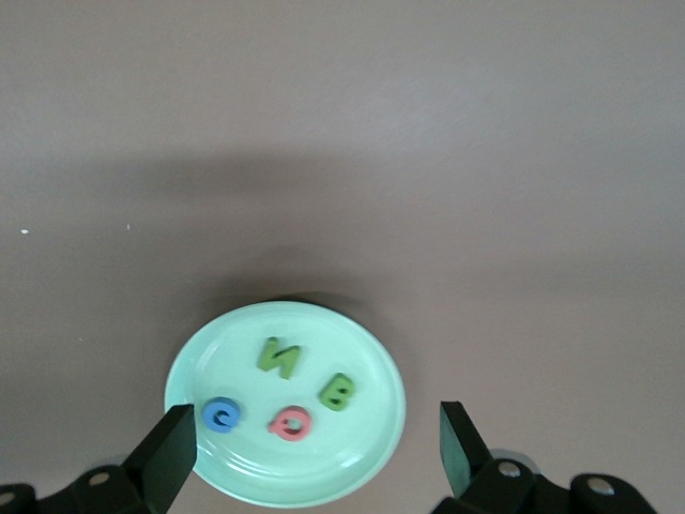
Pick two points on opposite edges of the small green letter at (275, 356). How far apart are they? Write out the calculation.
Actual span ≈ 3.1 cm
Edge pixels: (262, 351), (296, 364)
Span in pixels = √((296 − 262)² + (364 − 351)²) = 36 px
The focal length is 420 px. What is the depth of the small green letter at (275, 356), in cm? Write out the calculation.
Depth = focal length × actual span ÷ span in pixels = 420 × 3.1 ÷ 36 = 36.2 cm
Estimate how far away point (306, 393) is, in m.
0.365
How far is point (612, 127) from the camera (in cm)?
31.5
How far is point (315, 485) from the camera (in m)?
0.375
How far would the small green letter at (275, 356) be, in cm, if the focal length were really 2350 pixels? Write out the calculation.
Depth = focal length × actual span ÷ span in pixels = 2350 × 3.1 ÷ 36 = 202.4 cm
